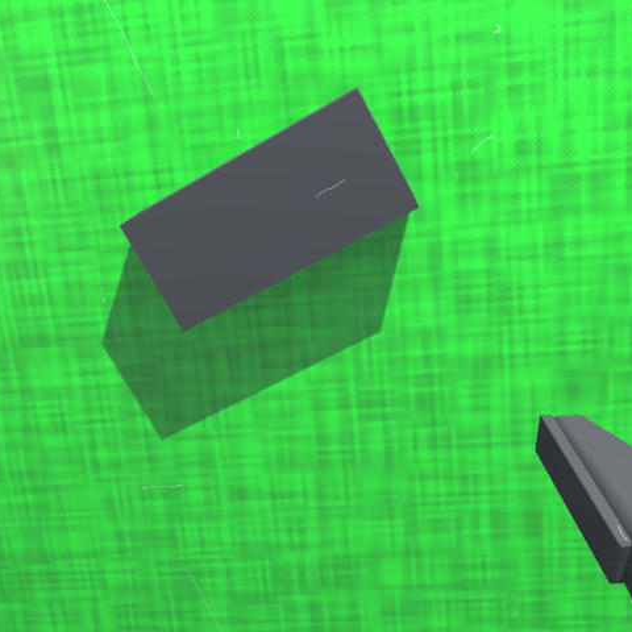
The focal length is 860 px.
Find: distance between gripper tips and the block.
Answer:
Roughly 20.2 centimeters
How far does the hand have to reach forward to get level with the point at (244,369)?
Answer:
Roughly 22.2 centimeters
